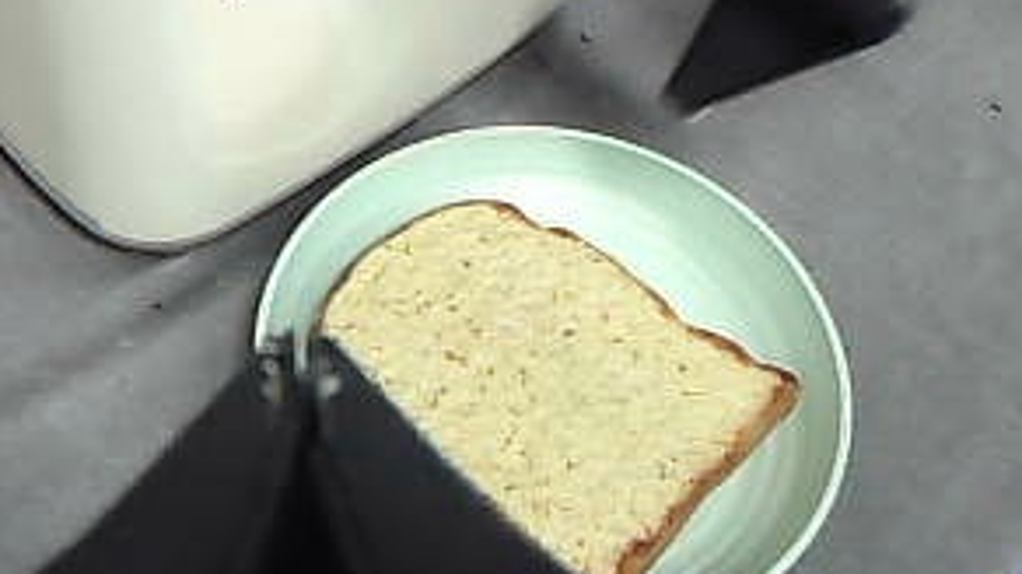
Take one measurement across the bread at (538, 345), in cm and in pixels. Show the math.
True size ≈ 13.7 cm
Endpoints: (406, 227), (706, 495)
Apparent size = √((706 - 406)² + (495 - 227)²) = 402 px
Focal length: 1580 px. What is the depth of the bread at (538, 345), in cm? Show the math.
Depth = focal length × true size / apparent size = 1580 × 13.7 / 402 = 53.8 cm
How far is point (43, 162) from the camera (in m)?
0.574
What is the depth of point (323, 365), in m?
0.123
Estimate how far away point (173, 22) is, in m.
0.485
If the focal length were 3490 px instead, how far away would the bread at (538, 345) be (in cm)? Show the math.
Depth = focal length × true size / apparent size = 3490 × 13.7 / 402 = 118.9 cm
